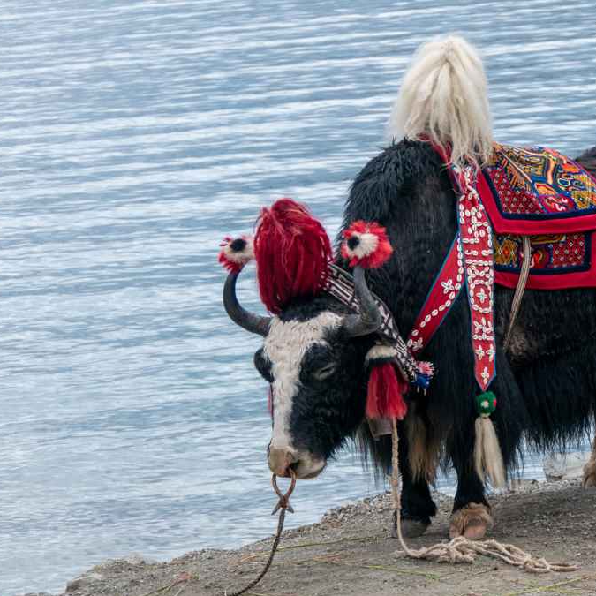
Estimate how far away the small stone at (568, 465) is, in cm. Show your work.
Edge pixels: (542, 462), (588, 459)
True size ≈ 18.6 cm
Size in pixels = √((588 - 542)² + (462 - 459)²) = 46 px
Focal length ≈ 3050 px
Depth = focal length × true size / size in pixels = 3050 × 18.6 / 46 = 1233.3 cm
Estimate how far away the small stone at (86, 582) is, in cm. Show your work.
Edge pixels: (64, 590), (102, 574)
True size ≈ 15.1 cm
Size in pixels = √((102 - 64)² + (590 - 574)²) = 41 px
Depth = focal length × true size / size in pixels = 3050 × 15.1 / 41 = 1123.3 cm
